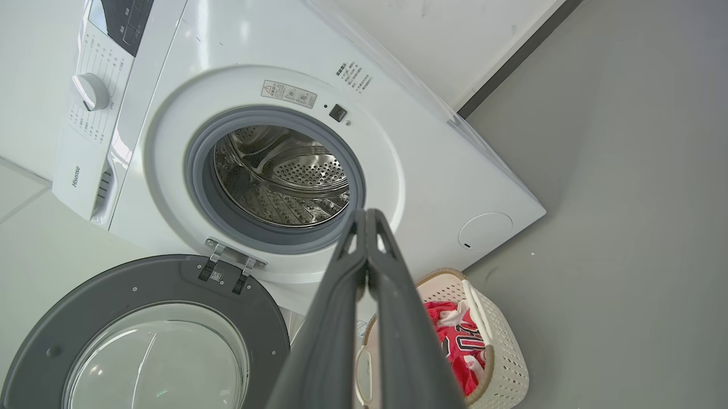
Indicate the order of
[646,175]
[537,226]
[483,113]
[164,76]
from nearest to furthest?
[164,76]
[646,175]
[537,226]
[483,113]

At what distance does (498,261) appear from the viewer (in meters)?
0.64

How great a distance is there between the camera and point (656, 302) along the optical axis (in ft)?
1.26

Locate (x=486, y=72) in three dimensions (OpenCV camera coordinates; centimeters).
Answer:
(43.1, -43.7, 95.9)

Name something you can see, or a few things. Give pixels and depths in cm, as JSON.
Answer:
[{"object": "dial", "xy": [91, 91], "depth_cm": 41.3}]

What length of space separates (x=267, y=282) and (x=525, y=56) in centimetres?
106.5

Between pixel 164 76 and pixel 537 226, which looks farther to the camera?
pixel 537 226

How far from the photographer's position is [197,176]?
527 millimetres

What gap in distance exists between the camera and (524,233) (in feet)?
2.03

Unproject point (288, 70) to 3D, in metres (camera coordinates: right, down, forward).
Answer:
(-0.105, -0.188, 0.406)

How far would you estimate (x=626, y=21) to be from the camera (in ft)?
2.19

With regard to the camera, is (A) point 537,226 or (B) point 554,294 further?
(A) point 537,226

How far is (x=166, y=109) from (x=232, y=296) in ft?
1.26

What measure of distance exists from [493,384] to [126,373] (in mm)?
611

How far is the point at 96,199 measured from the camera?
527 millimetres

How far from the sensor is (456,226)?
1.899ft

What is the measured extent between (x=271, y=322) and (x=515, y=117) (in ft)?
2.87

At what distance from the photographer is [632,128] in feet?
1.76
